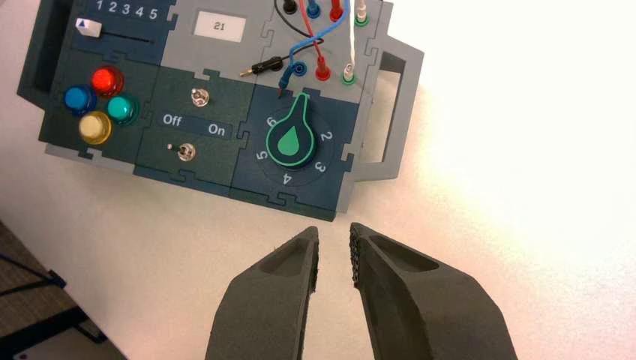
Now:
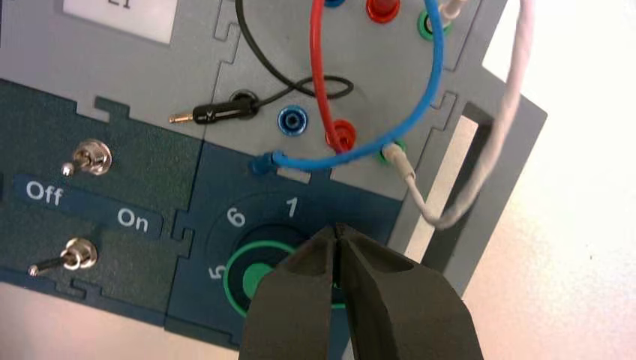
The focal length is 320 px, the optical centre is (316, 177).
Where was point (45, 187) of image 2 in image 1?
[173, 116]
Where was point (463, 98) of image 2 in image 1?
[381, 50]
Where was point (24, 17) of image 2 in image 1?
[177, 39]
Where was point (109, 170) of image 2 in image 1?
[207, 104]
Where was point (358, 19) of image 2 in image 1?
[326, 22]
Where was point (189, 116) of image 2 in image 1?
[249, 71]
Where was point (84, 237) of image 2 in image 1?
[189, 142]
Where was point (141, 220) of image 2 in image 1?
[221, 129]
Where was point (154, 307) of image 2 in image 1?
[224, 182]
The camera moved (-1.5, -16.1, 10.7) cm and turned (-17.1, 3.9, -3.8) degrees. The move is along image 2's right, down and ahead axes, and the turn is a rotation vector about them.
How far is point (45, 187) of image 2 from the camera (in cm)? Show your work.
Same point in image 1: (173, 116)
Lens distortion: small
Without the rotation = (173, 116) rotated by (17.1, -3.9, 3.8) degrees = (135, -9)
Disparity in y = -9 - 187 = -196 px
Pixels from centre = -9 - 177 = -186 px
Depth = (focal length × move down - pixels from centre × move ahead) / disparity = (320 × (-16.1) - (-186) × 10.7) / (-196) = (-5152 - (-1990.2)) / (-196) = -3161.8 / (-196) = 16.1 cm
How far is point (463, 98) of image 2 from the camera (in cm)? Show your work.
Same point in image 1: (381, 50)
Lens distortion: small
Without the rotation = (381, 50) rotated by (17.1, -3.9, 3.8) degrees = (382, -72)
Disparity in y = -72 - 98 = -170 px
Pixels from centre = -72 - 177 = -249 px
Depth = (focal length × move down - pixels from centre × move ahead) / disparity = (320 × (-16.1) - (-249) × 10.7) / (-170) = (-5152 - (-2664.3)) / (-170) = -2487.7 / (-170) = 14.6 cm
